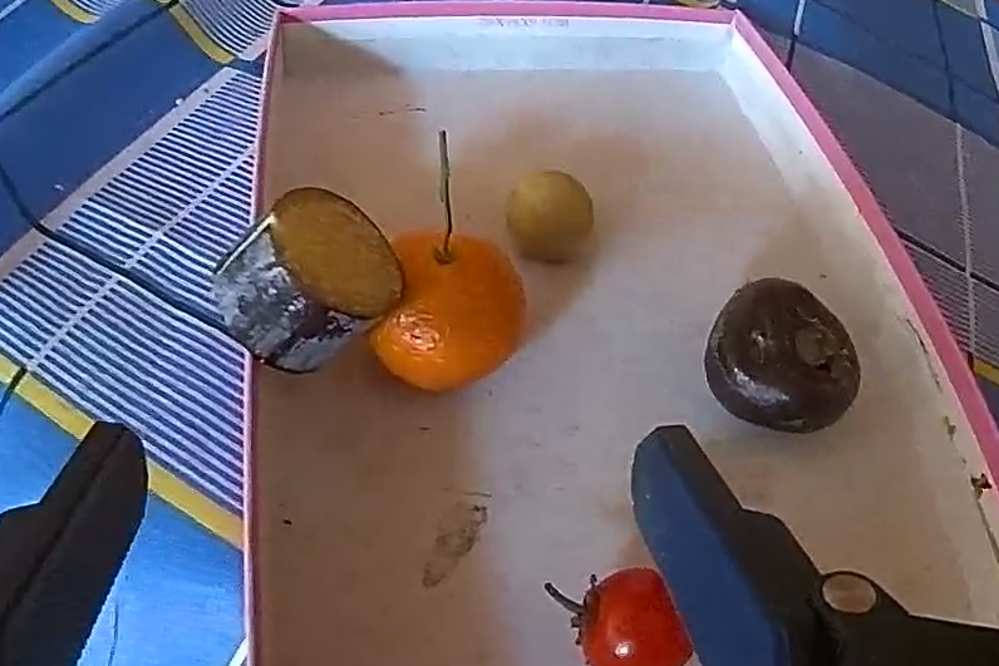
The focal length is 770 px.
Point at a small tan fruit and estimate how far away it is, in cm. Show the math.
Location: (550, 212)
Endpoints: (549, 169), (549, 261)
Span in pixels = 261 − 169 = 92 px
Actual span ≈ 2.7 cm
Depth = focal length × actual span / span in pixels = 770 × 2.7 / 92 = 22.6 cm
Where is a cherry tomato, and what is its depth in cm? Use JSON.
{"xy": [626, 625], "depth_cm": 13.3}
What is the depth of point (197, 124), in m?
0.277
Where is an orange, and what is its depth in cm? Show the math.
Location: (458, 320)
Endpoints: (434, 390), (468, 236)
Span in pixels = √((468 − 434)² + (390 − 236)²) = 158 px
Actual span ≈ 3.8 cm
Depth = focal length × actual span / span in pixels = 770 × 3.8 / 158 = 18.5 cm
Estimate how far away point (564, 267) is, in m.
0.228
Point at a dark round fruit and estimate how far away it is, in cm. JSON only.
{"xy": [779, 354], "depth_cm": 17.7}
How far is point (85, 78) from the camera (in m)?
0.265
